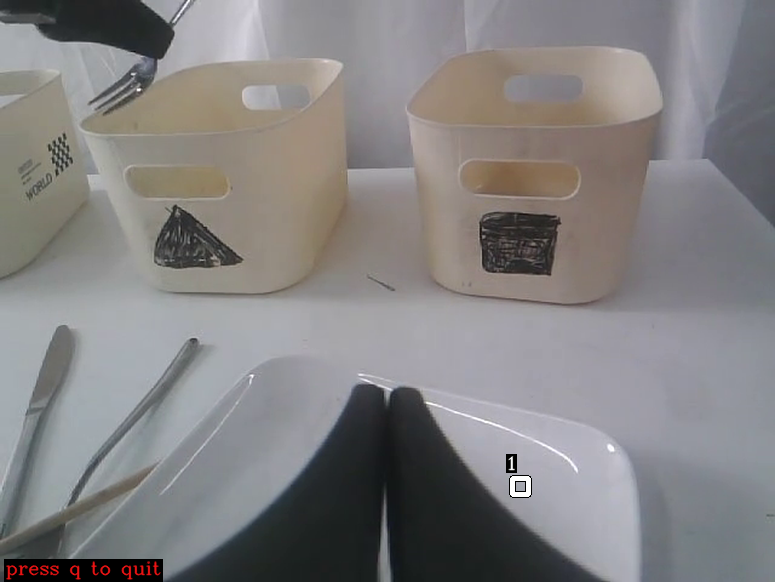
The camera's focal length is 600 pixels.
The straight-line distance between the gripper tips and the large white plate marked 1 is 21 centimetres.
